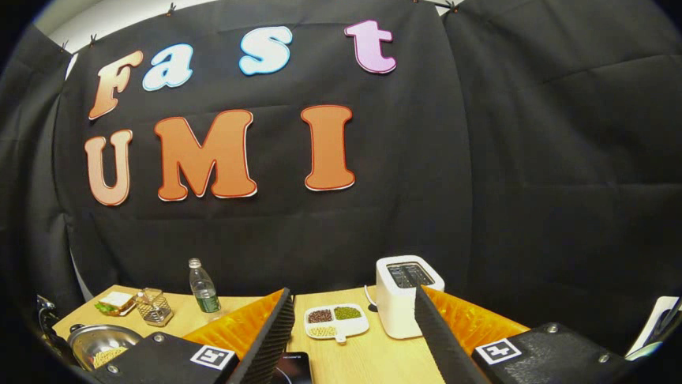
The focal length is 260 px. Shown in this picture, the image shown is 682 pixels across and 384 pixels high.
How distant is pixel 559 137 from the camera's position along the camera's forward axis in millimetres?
516

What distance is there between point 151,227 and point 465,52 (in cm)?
147.4

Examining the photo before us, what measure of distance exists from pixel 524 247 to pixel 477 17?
3.397ft

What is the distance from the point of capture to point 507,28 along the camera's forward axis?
573 mm

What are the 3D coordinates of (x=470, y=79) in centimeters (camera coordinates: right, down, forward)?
(52.4, -51.2, 82.9)

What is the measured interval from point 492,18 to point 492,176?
728mm

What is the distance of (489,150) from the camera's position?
2.628ft

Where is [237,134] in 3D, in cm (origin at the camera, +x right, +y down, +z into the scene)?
(-33.7, -20.8, 75.7)

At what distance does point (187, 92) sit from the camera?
0.71 meters

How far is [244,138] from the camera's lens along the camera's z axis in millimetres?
763

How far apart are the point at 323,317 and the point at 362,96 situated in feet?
2.65

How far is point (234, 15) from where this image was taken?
2.362ft

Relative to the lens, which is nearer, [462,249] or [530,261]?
[530,261]

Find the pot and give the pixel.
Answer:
(99, 346)

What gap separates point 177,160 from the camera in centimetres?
72.3

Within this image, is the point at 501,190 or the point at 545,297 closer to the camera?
the point at 545,297

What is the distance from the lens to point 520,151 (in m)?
0.67

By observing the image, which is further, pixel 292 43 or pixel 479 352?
pixel 292 43
